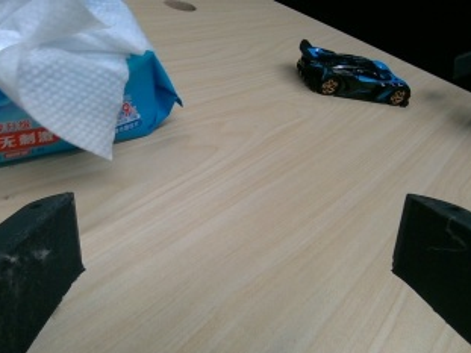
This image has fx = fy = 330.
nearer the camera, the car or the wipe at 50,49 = wipe
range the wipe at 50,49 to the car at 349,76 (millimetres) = 306
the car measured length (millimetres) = 136
